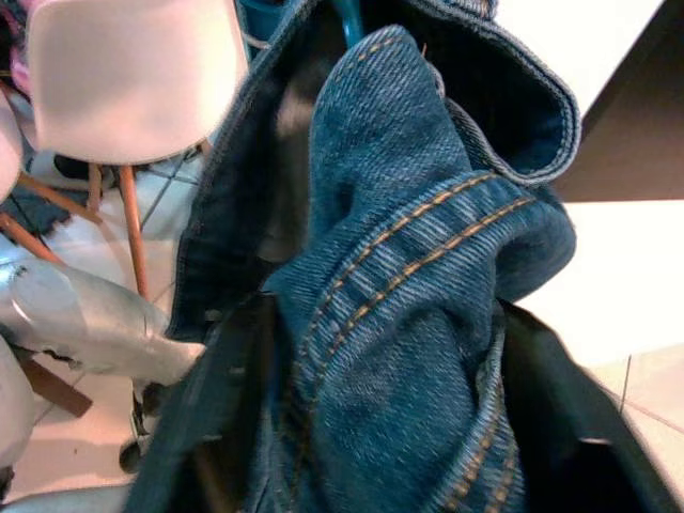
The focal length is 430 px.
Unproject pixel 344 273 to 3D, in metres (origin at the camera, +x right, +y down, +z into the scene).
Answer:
(0.000, 0.004, 0.082)

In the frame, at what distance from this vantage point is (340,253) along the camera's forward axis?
0.283 feet

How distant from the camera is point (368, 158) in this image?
0.292 ft

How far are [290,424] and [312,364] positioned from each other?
0.050 ft

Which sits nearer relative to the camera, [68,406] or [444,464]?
[444,464]

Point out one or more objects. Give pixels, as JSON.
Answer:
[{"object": "white chair", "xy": [134, 75]}]

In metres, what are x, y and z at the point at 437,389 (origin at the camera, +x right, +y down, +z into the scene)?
(0.017, 0.025, 0.078)

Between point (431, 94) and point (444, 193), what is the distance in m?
0.022

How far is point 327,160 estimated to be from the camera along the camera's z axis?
97 millimetres

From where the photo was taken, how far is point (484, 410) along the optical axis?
3.01 inches

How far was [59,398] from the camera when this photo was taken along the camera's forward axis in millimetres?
855

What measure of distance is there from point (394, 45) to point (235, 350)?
0.218 ft

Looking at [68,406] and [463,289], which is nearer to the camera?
[463,289]

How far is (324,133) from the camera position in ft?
0.312

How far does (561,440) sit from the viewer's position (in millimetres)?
66

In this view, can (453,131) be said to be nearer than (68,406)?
Yes

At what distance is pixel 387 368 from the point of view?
80 millimetres

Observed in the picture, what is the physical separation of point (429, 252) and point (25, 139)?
39.52 inches
